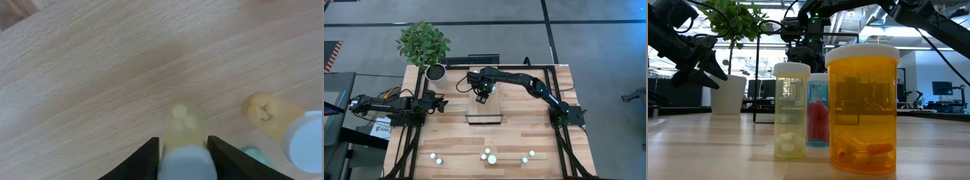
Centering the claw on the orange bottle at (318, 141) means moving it 0.05m right and 0.01m up.
